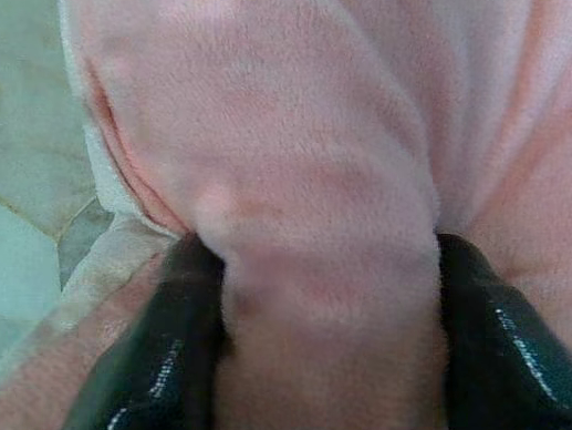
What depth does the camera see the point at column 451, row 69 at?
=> 8 centimetres
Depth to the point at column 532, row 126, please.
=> 10 centimetres
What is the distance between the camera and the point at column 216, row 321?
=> 7 centimetres
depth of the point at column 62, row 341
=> 8 centimetres
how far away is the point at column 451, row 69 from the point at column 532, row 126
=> 3 centimetres
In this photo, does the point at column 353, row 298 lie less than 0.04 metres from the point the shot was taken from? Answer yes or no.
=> no
